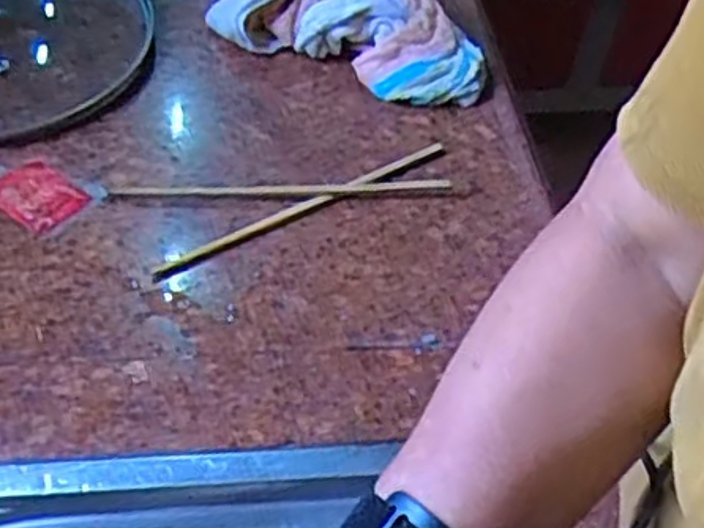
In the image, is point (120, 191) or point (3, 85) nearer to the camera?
point (120, 191)

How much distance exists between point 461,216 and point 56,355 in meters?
0.285

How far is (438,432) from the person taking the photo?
34.2 cm

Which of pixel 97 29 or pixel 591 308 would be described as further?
pixel 97 29

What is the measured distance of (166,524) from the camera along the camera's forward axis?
1.576 ft

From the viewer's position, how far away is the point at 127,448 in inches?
19.39

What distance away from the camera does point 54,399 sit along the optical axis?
1.667 feet

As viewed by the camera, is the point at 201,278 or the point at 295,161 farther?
the point at 295,161

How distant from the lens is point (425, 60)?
0.709 metres

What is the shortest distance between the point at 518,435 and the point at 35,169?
0.430 meters

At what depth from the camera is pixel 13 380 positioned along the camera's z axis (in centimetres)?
51.5

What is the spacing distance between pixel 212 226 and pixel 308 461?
0.626 ft

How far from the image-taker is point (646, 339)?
13.31 inches

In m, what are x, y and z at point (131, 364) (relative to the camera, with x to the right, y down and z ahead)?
(-0.129, 0.059, 0.528)

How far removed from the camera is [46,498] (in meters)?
0.473

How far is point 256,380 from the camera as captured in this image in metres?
0.529

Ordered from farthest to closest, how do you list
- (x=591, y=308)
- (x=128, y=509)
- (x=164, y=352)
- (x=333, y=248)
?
(x=333, y=248) > (x=164, y=352) > (x=128, y=509) > (x=591, y=308)

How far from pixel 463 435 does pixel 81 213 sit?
366mm

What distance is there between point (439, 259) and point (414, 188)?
2.45 inches

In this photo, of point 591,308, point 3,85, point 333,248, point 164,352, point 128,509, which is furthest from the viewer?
point 3,85

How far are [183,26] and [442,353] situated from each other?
38.9cm

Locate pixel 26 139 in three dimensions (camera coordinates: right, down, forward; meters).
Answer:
(-0.234, -0.089, 0.652)

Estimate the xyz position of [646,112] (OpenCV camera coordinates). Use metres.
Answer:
(0.099, -0.051, 0.313)
